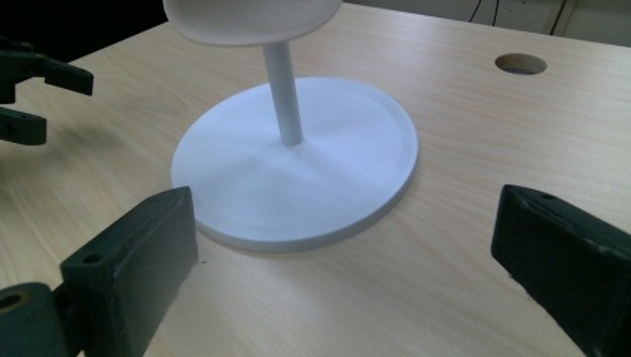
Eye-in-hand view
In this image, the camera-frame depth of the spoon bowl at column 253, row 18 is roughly 0.169 m.
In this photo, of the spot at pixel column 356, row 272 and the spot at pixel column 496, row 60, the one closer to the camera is the spot at pixel column 356, row 272.
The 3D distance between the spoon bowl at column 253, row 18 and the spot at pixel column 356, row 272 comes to 0.156 m.
